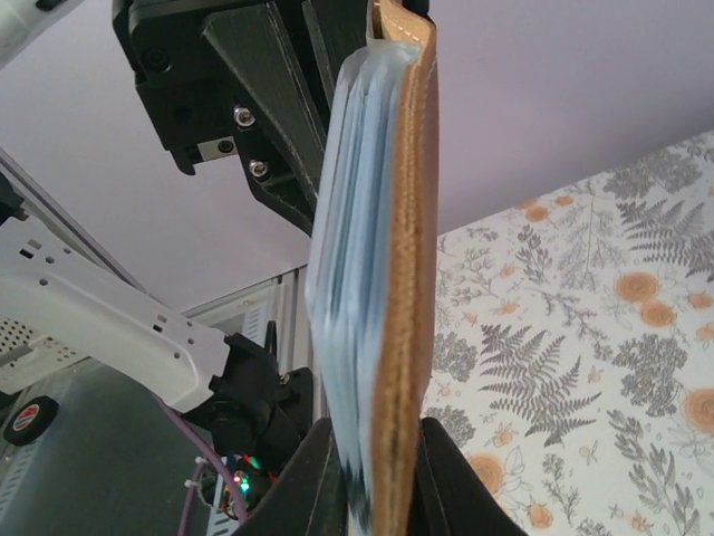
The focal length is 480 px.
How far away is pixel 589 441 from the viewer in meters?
0.394

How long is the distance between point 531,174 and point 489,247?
0.141 metres

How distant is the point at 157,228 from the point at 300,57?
63.4 cm

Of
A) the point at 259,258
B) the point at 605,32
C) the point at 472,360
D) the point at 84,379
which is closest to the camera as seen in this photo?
the point at 472,360

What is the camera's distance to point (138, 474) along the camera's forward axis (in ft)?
1.932

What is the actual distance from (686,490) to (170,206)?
2.180 feet

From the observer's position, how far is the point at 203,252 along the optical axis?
74.0 cm

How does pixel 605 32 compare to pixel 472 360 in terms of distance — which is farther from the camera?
pixel 605 32

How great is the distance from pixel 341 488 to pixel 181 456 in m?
0.583

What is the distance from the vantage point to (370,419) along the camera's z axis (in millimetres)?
68

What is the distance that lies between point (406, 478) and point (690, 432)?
0.408m

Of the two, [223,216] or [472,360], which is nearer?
[472,360]

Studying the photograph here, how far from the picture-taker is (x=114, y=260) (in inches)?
29.14

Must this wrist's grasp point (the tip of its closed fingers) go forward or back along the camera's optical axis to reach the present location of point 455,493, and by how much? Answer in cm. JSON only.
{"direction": "back", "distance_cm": 3.3}

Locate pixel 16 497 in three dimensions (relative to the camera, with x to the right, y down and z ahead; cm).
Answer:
(-46.2, 31.1, 65.8)

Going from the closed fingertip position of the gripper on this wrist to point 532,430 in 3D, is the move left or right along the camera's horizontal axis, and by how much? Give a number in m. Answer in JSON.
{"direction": "right", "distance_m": 0.153}

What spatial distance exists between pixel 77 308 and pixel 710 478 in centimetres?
48.1

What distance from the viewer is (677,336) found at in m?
0.425

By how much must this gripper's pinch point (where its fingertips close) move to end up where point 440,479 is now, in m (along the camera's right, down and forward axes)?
(0.006, -0.006, -0.030)

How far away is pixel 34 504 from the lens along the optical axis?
2.079 feet

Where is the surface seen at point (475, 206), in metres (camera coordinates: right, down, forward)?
(0.176, -0.091, 0.702)

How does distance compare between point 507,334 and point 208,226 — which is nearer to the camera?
point 507,334

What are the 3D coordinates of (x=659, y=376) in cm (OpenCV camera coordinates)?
(26.5, 9.5, 40.6)

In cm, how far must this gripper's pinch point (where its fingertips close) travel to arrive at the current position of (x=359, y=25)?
10.8

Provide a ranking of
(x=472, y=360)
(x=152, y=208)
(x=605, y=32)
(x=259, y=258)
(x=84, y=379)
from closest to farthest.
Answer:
(x=472, y=360), (x=605, y=32), (x=152, y=208), (x=259, y=258), (x=84, y=379)

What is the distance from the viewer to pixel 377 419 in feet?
0.221

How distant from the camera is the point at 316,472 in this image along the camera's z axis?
69 millimetres
